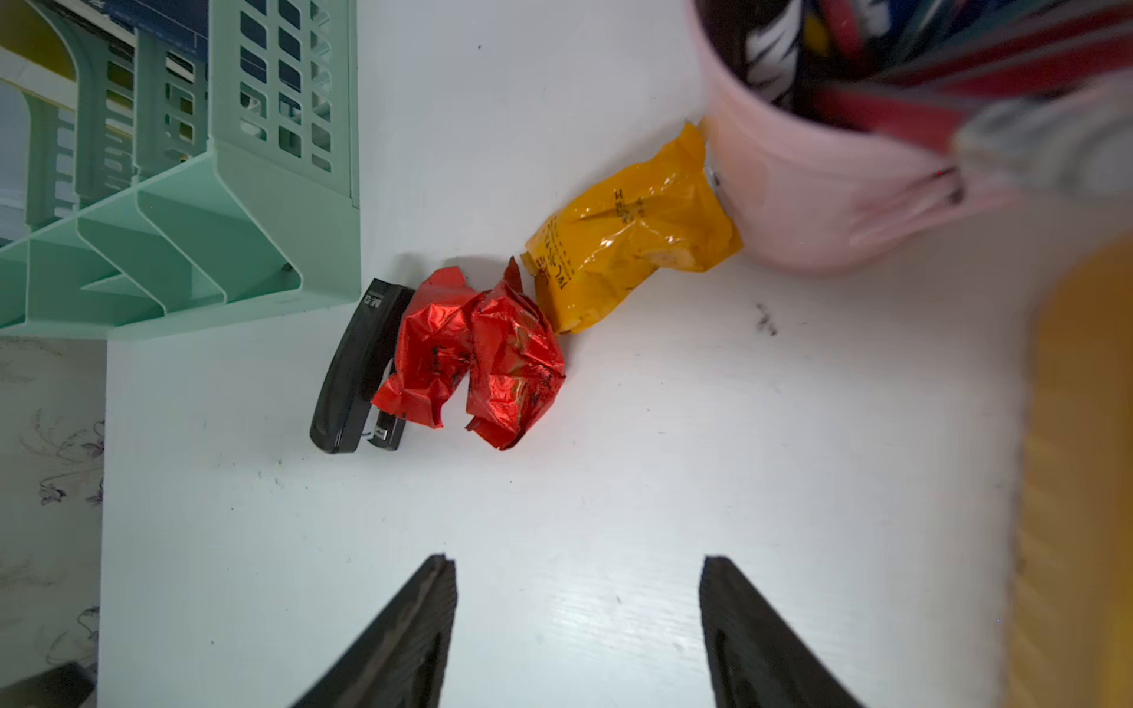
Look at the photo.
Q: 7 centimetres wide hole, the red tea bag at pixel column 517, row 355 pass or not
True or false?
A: True
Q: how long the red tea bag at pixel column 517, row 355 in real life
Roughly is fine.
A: Approx. 8 centimetres
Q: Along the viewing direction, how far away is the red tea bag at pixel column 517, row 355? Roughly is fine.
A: Approx. 20 centimetres
